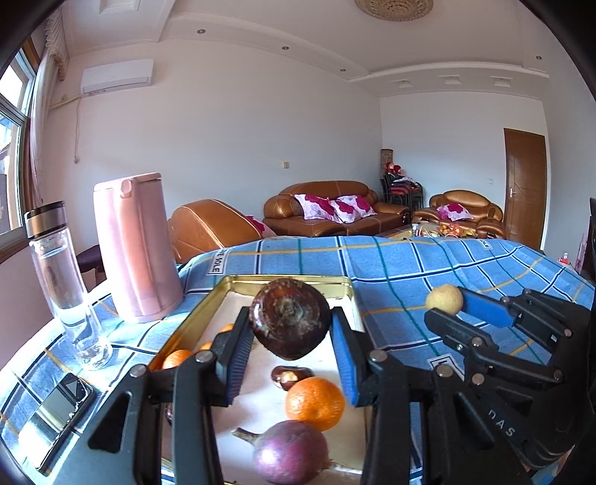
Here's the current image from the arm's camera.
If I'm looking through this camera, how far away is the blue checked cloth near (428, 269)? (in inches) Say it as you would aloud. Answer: Fifteen inches.
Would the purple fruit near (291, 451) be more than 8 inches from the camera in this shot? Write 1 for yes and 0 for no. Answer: 0
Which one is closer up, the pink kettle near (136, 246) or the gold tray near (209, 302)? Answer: The pink kettle.
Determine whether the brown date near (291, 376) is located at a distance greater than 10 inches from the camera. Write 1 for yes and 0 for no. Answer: 0
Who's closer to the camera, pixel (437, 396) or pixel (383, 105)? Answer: Pixel (437, 396).
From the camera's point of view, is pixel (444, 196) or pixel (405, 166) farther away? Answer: Pixel (405, 166).
